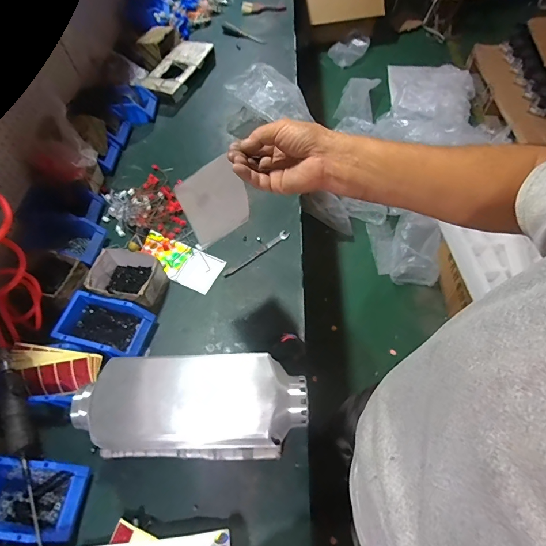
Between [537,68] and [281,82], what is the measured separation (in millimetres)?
1781

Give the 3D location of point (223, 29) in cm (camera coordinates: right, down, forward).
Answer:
(-22.4, -109.7, 159.0)

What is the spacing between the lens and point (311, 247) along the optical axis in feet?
5.69

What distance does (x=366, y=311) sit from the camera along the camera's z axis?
5.206 feet

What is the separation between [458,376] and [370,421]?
0.540 ft

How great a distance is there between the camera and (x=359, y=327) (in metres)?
1.56

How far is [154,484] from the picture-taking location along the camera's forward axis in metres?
0.66

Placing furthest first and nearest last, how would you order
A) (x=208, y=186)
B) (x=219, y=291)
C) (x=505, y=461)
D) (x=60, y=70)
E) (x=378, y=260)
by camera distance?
1. (x=378, y=260)
2. (x=60, y=70)
3. (x=219, y=291)
4. (x=208, y=186)
5. (x=505, y=461)

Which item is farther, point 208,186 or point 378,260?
point 378,260

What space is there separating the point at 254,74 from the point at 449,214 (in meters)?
1.06

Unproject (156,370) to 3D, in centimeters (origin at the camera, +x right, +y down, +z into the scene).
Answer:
(-18.8, 15.7, 57.2)

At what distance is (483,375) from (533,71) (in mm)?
2621

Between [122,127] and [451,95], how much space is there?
1.81m

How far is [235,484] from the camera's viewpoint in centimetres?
65.1

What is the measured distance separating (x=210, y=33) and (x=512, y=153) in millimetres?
1631

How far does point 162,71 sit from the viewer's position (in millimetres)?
1324

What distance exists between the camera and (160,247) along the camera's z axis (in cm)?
95.1

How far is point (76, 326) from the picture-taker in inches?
31.17

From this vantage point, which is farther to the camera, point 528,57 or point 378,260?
point 528,57

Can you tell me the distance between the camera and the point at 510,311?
23.7 cm

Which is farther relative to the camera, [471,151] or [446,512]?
[471,151]

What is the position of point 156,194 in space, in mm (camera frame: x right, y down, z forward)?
(-337, -227, 1021)

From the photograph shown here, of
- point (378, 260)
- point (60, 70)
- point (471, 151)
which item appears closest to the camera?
point (471, 151)
